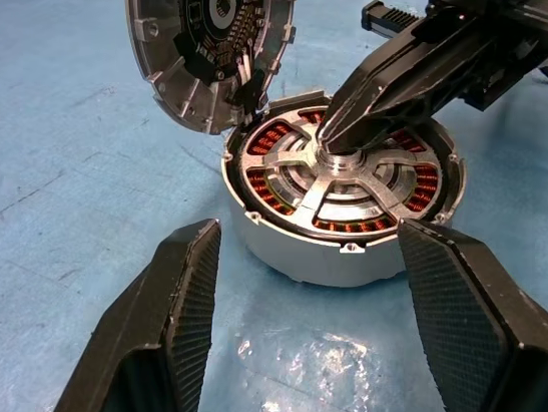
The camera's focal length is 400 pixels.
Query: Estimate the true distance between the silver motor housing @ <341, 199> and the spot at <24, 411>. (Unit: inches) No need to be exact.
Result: Approximately 5 in.
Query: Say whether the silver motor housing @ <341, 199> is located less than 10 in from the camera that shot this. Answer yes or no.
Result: Yes.
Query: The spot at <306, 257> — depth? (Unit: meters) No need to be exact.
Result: Approximately 0.13 m.
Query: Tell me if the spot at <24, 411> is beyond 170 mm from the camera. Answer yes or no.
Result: No.
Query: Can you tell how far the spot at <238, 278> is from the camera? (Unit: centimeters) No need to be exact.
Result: Approximately 15 cm.
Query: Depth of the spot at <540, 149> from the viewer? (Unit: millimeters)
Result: Approximately 200 mm.
